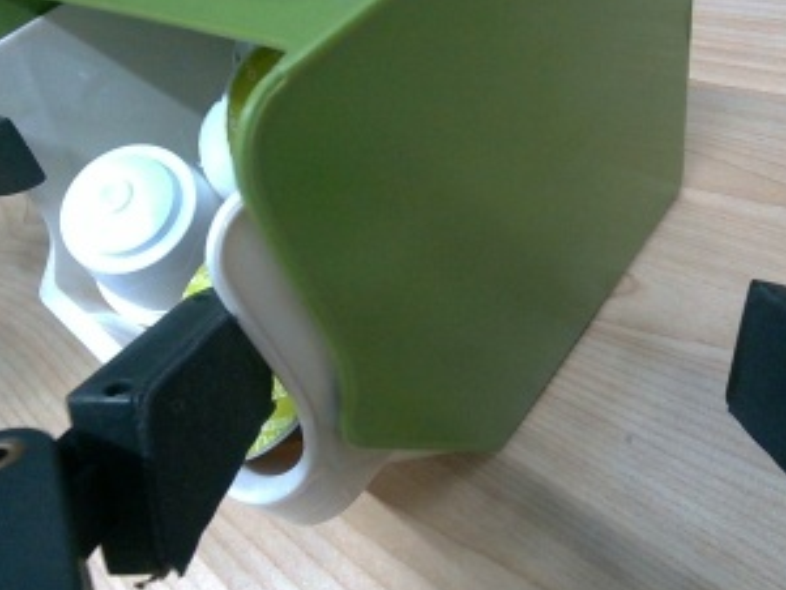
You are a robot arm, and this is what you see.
Question: how wide would u say the white plastic cup at 137,210 is
Answer: 40 mm

